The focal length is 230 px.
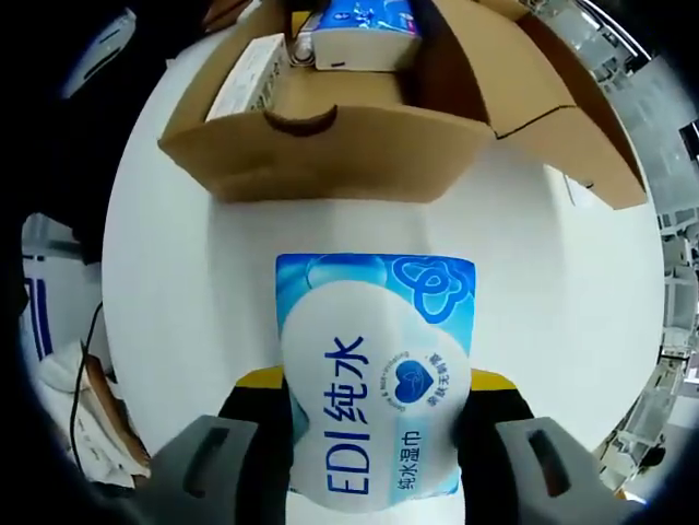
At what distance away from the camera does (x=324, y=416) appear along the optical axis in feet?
0.225

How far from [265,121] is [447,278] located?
91 mm

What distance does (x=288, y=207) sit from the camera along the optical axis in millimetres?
156

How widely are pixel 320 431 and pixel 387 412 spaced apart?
0.085ft

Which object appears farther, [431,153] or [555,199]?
[555,199]

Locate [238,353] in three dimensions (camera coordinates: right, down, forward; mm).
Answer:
(-95, 65, 144)

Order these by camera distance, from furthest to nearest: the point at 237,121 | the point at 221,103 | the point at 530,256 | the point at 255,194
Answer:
the point at 530,256 > the point at 255,194 > the point at 221,103 > the point at 237,121

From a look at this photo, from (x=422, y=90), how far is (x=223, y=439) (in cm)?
24.8

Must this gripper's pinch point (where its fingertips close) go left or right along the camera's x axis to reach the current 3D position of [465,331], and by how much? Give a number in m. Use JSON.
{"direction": "right", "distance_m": 0.024}

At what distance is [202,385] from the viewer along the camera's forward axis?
138mm

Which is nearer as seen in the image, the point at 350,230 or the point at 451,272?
the point at 451,272

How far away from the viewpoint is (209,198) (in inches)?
6.01

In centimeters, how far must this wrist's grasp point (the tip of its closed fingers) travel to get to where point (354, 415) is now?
6.1

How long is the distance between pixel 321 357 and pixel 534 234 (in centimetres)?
19.9

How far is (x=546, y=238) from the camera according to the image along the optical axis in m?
0.166

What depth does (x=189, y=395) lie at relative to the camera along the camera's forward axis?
0.444ft

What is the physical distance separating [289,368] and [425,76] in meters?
0.217

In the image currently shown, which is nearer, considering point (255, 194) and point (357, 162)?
point (357, 162)

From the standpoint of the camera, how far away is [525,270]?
6.36 inches

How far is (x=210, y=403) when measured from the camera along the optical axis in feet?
0.449

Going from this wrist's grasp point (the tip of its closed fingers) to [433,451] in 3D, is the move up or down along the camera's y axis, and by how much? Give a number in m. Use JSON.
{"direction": "down", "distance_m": 0.018}

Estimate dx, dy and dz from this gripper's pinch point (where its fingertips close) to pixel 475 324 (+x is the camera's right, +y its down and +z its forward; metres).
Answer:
(0.071, -0.012, 0.028)

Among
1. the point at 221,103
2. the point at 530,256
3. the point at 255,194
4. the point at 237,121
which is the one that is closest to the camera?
the point at 237,121

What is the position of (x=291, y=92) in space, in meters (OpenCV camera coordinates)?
(-0.071, -0.166, 0.165)

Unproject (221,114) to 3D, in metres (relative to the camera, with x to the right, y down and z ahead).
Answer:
(-0.084, -0.088, 0.092)

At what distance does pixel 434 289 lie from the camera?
76 mm

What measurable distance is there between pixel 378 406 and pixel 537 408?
0.214 m
